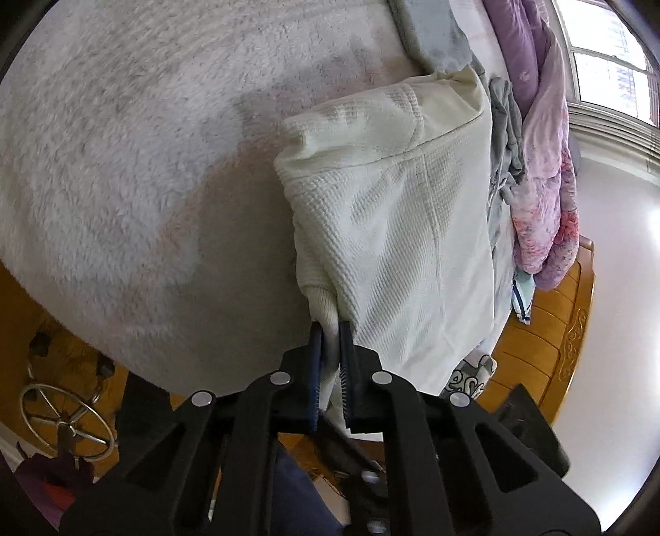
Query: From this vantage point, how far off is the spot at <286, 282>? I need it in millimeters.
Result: The depth is 162 mm.
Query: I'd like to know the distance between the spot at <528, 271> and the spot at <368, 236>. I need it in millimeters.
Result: roughly 1106 mm
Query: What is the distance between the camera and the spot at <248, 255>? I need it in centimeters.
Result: The camera is 14.4 cm from the spot at <248, 255>.
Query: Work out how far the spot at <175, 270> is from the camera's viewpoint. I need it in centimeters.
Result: About 11.9 cm from the camera.
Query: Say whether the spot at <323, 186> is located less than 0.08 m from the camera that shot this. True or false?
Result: False
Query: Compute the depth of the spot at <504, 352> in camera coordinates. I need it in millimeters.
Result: Close to 1104 mm.
